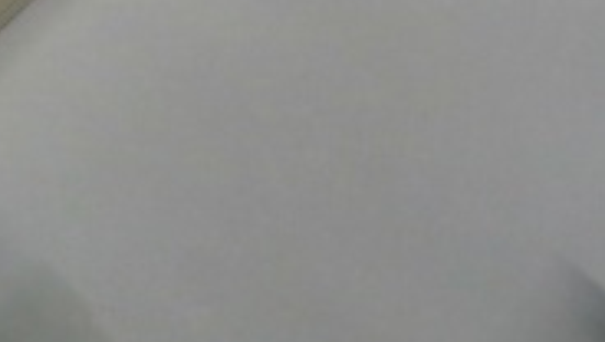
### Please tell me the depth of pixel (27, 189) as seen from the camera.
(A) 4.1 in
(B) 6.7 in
A

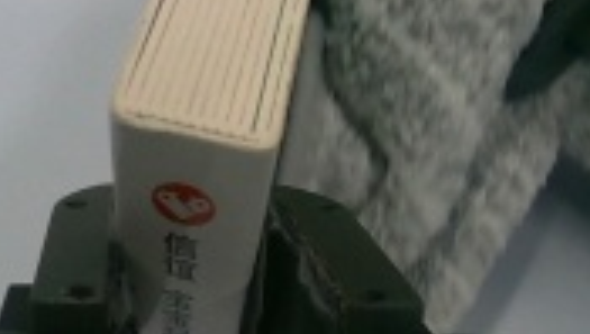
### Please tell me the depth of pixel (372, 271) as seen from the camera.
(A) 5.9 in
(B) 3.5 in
B

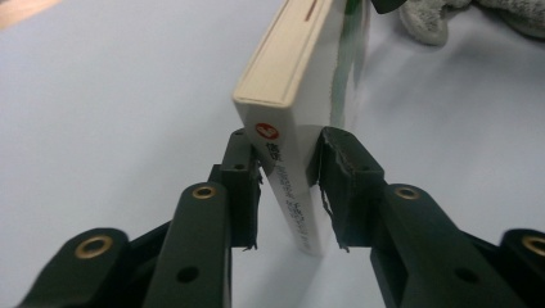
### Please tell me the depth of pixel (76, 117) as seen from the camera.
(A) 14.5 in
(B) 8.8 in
B

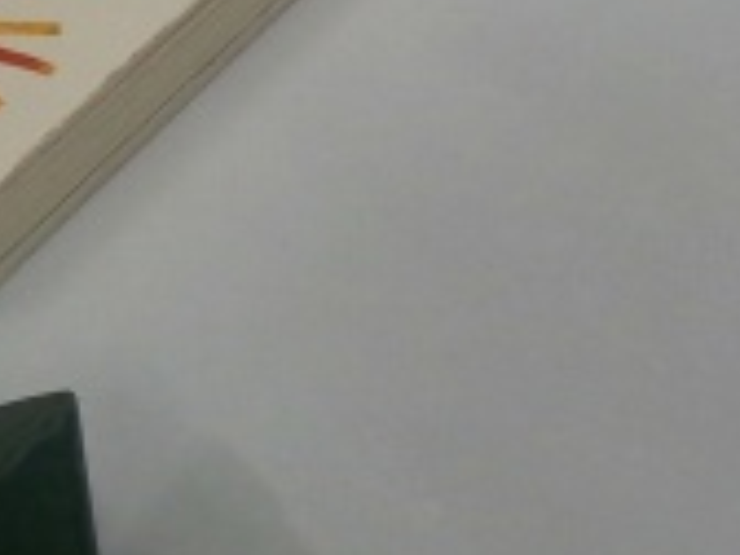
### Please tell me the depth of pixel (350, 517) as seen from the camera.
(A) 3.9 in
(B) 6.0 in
A

